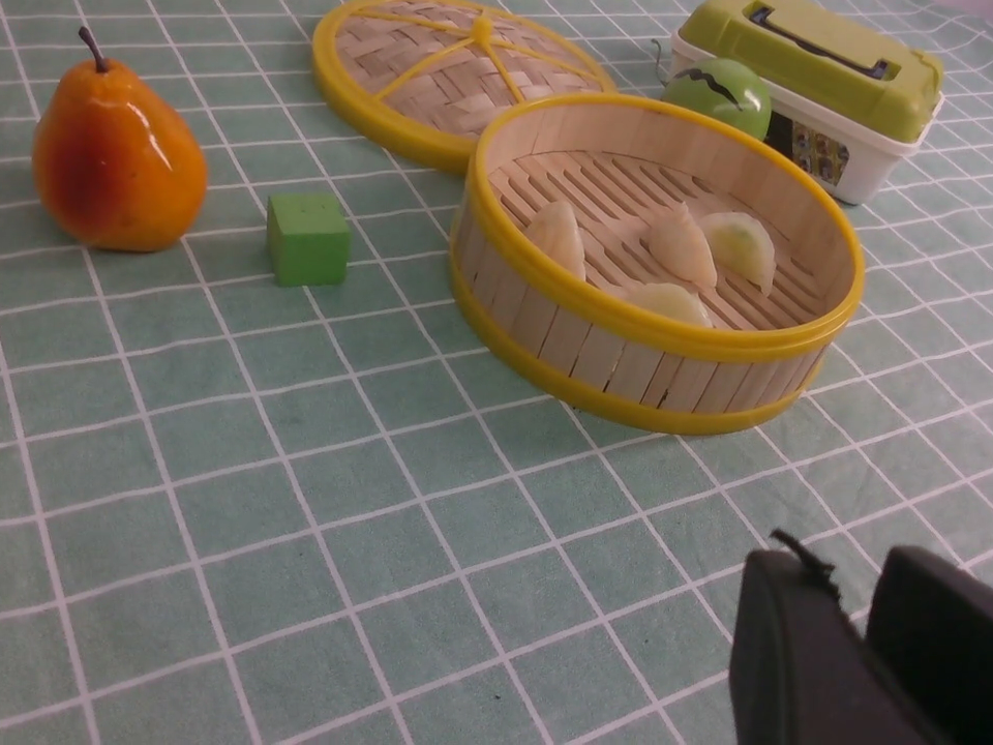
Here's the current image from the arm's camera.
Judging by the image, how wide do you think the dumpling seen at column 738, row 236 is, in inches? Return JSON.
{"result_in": 1.4}

